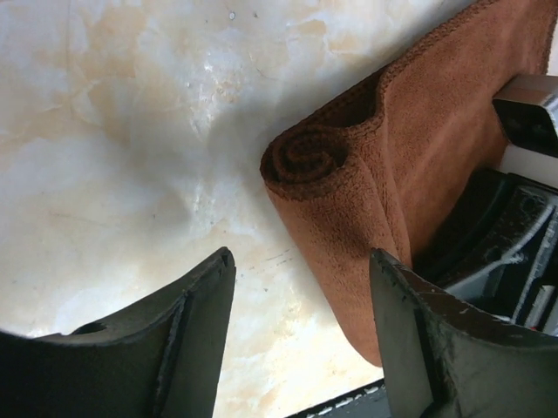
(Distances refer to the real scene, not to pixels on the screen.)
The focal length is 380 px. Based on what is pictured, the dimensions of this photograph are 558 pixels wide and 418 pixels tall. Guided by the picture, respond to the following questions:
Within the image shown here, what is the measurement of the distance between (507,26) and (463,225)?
0.372ft

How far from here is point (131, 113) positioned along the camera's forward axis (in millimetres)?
133

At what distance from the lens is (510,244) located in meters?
0.198

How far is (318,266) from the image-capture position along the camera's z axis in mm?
173

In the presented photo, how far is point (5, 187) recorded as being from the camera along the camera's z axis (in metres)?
0.124

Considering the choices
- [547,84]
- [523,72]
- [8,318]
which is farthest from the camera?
[523,72]

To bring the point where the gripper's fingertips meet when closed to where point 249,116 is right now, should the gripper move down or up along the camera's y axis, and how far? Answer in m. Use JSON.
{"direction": "up", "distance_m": 0.058}

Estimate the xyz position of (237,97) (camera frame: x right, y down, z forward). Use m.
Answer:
(-0.016, -0.044, 0.150)

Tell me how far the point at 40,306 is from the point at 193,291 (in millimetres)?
83

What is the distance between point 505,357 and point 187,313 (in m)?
0.065

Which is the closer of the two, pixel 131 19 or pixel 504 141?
pixel 131 19

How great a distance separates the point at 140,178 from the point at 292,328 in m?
0.135

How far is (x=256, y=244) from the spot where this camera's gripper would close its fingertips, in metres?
0.044

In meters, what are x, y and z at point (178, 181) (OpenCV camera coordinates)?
(-0.040, -0.011, 0.153)

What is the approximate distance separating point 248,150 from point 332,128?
0.037m

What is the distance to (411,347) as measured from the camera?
90 millimetres

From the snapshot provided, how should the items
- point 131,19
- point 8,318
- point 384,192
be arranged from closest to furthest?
point 131,19 → point 8,318 → point 384,192

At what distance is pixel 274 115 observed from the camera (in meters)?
0.162

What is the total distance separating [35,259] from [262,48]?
11.4 cm

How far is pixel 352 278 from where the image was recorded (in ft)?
0.567

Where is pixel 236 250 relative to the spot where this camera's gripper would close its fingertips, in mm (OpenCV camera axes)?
(-29, 1, 34)

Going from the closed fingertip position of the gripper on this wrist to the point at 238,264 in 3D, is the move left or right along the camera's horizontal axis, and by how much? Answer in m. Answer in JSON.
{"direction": "left", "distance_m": 0.028}

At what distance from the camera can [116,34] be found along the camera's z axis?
12.1cm

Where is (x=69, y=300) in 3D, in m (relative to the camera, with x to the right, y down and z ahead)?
(-0.081, 0.036, 0.151)

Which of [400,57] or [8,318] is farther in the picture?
[400,57]

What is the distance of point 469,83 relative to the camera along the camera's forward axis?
0.198 meters

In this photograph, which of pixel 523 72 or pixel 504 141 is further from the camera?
pixel 504 141
